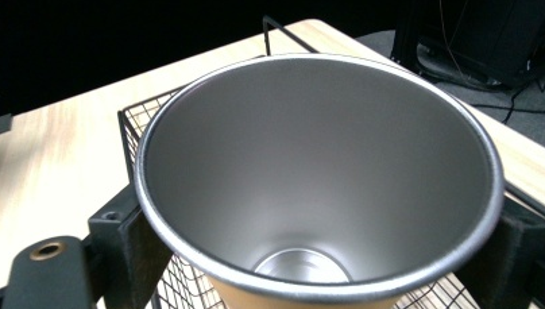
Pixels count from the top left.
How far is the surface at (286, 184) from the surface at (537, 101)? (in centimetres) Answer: 159.7
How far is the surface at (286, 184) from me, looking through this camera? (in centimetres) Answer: 11.8
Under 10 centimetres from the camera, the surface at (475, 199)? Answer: Yes
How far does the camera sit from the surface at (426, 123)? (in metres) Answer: 0.081
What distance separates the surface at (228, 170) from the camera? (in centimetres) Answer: 9.9
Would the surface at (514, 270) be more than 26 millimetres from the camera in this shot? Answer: Yes
